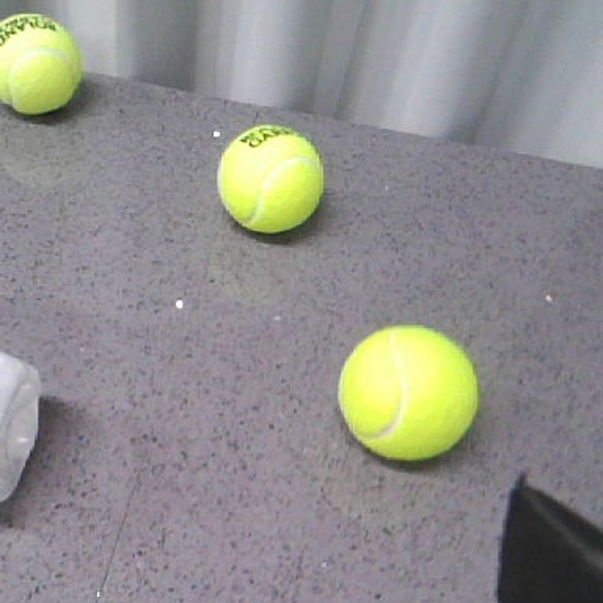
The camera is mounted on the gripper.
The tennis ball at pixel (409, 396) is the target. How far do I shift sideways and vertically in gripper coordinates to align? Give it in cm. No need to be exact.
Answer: right 8 centimetres, down 8 centimetres
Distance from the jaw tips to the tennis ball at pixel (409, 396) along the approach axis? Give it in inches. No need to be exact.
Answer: 9 inches
